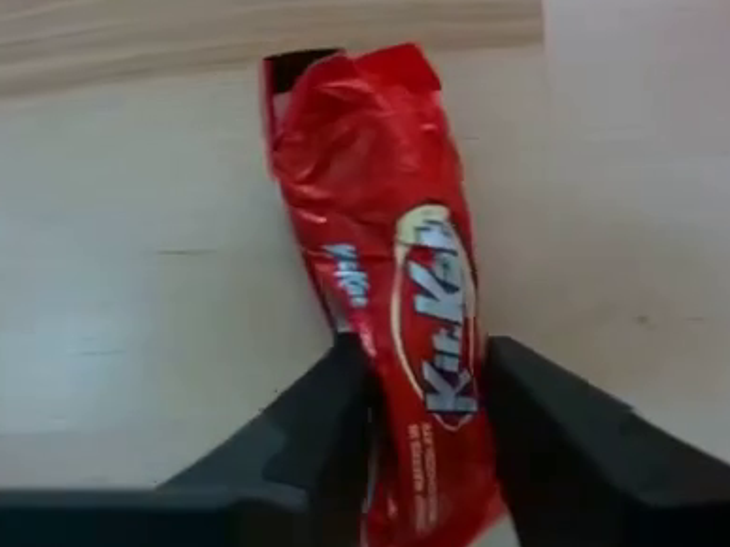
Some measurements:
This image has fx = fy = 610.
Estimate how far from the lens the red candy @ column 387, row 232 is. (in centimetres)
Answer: 9.3 cm.
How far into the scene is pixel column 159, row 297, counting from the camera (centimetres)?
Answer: 11.9 cm.
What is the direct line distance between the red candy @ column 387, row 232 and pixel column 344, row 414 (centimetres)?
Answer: 3.0 cm.
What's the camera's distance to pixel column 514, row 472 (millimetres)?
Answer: 89 mm.
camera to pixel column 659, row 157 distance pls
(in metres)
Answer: 0.108 m.
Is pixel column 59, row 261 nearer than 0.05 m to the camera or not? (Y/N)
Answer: N.
